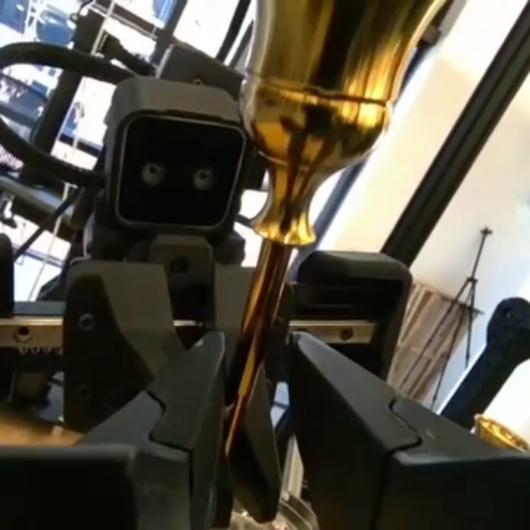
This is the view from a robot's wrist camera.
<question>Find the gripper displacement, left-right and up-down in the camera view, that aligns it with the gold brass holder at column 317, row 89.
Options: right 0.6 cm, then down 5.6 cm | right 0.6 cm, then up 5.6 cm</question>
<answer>right 0.6 cm, then up 5.6 cm</answer>
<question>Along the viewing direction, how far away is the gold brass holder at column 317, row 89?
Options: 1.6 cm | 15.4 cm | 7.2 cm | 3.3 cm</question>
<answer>7.2 cm</answer>
